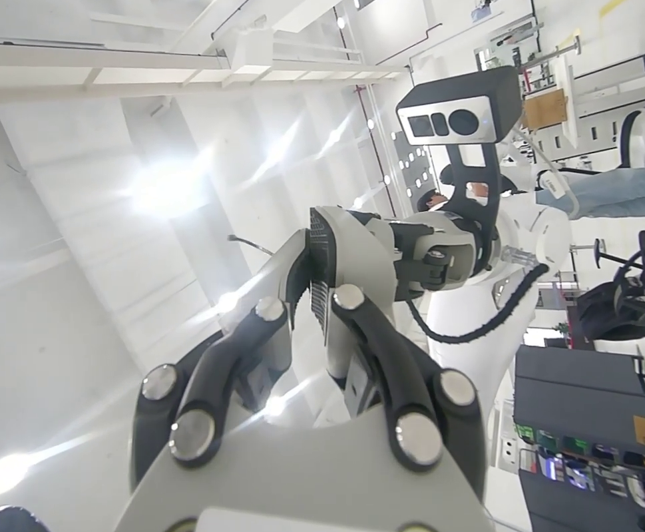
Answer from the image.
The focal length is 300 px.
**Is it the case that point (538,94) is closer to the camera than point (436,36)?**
yes

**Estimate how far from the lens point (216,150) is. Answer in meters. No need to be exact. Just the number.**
4.8

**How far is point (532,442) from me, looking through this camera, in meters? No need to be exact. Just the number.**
4.7

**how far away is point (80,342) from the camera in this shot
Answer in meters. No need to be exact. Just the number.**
4.0

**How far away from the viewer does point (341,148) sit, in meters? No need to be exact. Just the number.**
6.5

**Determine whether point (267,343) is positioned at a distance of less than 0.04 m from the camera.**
no

